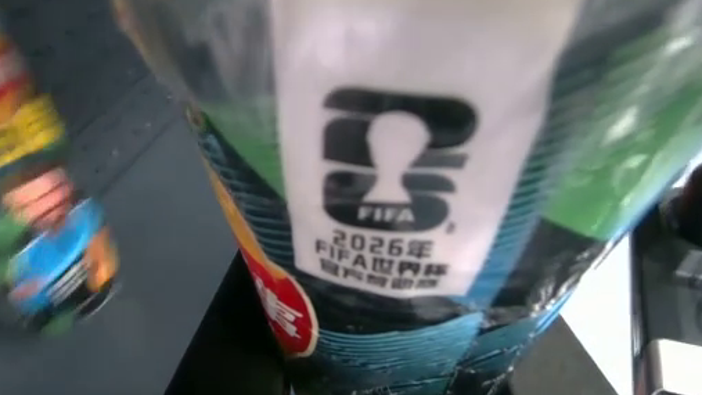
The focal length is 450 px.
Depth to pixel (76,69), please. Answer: 11.9 inches
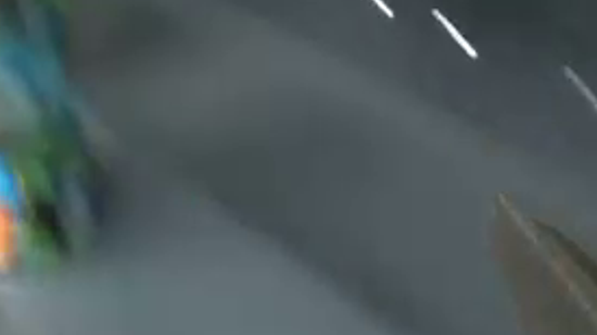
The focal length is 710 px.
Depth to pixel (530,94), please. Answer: 16.0 inches
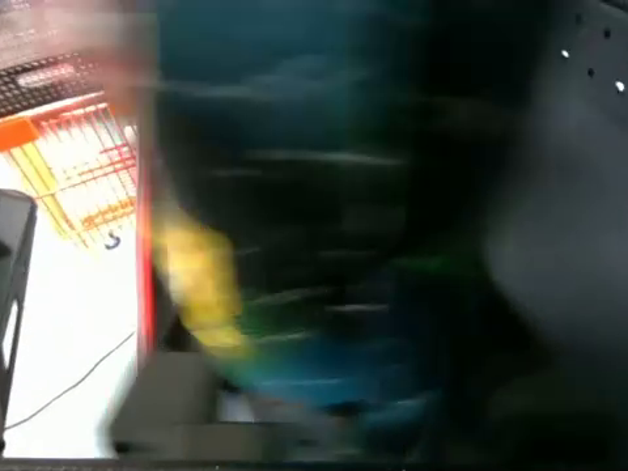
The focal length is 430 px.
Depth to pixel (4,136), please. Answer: 24.9 inches
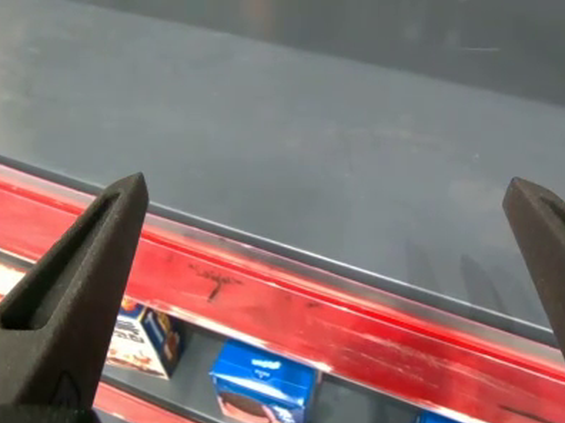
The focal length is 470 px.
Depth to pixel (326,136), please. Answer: 8.7 inches
